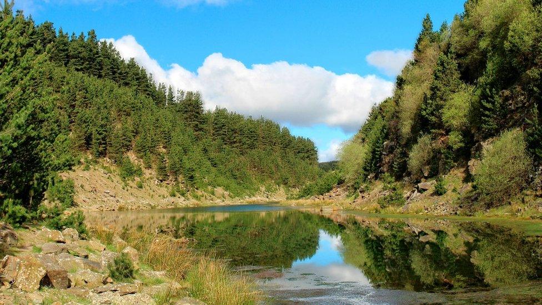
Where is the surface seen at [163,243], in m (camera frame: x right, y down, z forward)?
(-5.34, 4.50, 22.45)

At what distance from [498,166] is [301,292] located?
31.6m

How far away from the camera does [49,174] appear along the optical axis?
822 inches

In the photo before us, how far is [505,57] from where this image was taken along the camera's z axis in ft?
171

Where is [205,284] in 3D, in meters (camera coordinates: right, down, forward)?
(-2.17, 4.39, 15.00)

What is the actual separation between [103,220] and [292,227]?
66.8 ft

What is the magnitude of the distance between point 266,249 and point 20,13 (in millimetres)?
18963

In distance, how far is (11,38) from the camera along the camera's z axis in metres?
18.7

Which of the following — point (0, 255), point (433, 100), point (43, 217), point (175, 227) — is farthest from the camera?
point (433, 100)

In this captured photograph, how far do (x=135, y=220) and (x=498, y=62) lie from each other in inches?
1812

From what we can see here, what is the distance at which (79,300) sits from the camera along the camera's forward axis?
1214 cm

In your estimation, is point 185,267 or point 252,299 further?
point 185,267

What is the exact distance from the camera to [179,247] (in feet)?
89.6

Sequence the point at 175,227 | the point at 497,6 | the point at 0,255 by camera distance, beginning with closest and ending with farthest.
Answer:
the point at 0,255 → the point at 175,227 → the point at 497,6

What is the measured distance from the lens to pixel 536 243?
82.3 feet

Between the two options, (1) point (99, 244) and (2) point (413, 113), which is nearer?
(1) point (99, 244)

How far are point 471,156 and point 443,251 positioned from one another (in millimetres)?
31918

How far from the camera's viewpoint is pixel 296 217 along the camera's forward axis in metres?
62.1

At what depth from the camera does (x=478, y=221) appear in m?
39.8

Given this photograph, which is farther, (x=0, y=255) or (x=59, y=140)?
(x=59, y=140)

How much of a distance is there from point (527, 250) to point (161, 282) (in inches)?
723

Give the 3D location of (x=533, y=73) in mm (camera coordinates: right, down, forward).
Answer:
(25824, -7799, 44375)

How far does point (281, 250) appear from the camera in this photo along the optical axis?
29281 millimetres
